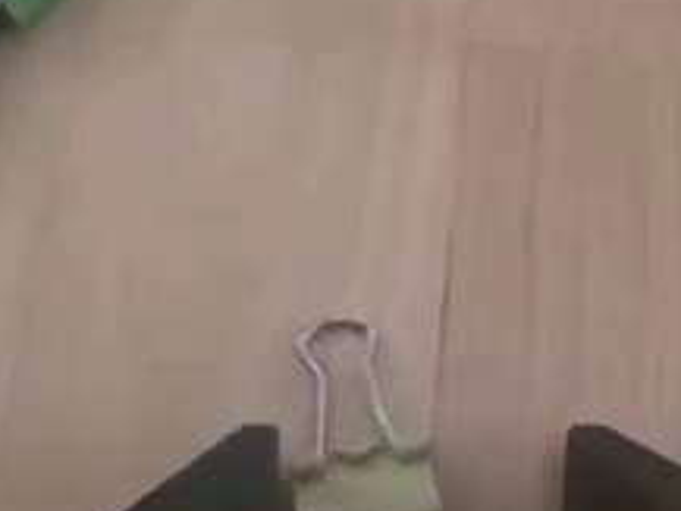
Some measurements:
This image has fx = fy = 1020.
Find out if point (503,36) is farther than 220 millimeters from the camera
no
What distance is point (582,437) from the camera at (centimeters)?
10.0 centimeters
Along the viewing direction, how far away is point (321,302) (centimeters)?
10.4 centimeters
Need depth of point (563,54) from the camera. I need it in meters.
0.111 meters
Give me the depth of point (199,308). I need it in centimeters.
10.4 centimeters
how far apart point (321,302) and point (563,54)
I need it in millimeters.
38 millimeters
